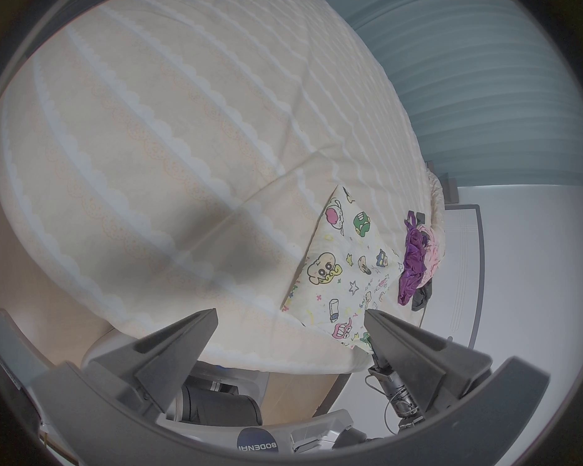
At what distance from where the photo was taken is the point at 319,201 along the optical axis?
0.792 ft

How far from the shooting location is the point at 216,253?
15.2 cm

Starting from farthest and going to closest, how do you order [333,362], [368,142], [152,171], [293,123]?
[368,142] → [333,362] → [293,123] → [152,171]

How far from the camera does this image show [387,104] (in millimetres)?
536

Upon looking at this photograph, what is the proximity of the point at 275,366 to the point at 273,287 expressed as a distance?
13.3 cm

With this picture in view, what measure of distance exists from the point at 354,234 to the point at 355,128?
0.848 feet

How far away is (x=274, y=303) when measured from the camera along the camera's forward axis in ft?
0.63

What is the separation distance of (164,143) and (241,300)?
0.18m

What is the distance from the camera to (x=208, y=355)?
0.14m

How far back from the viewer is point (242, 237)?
169 millimetres

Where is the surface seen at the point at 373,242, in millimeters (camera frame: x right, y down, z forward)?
(169, 18, 309)

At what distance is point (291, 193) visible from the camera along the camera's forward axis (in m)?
0.21

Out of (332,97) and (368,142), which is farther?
(368,142)

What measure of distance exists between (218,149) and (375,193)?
1.158 ft

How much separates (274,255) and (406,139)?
95.9 centimetres

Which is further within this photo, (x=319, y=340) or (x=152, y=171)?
(x=319, y=340)

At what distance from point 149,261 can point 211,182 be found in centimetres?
9.7

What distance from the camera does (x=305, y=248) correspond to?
0.736 feet

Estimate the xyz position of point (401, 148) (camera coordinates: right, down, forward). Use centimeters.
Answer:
(47.7, -36.9, 57.0)

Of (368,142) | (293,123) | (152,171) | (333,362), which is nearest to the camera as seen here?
(152,171)

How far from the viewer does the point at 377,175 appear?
379 millimetres

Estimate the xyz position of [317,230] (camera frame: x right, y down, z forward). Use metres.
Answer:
(0.037, -0.003, 0.224)

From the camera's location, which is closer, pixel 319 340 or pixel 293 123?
pixel 293 123
